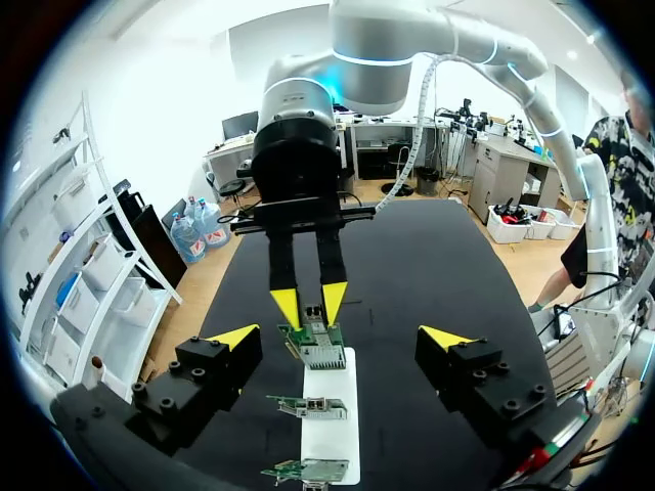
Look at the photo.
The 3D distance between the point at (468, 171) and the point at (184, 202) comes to 3.47 meters.
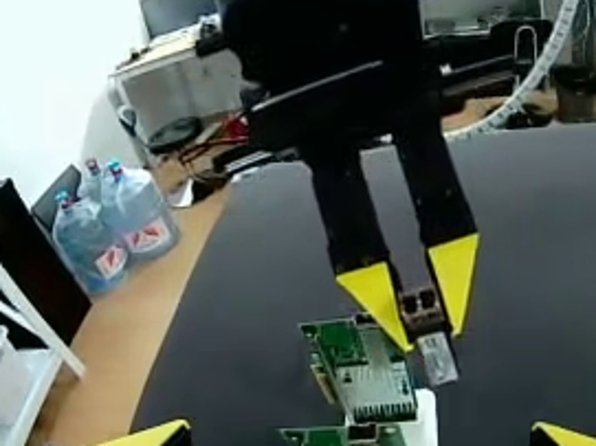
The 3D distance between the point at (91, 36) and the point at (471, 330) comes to 2.91 meters.
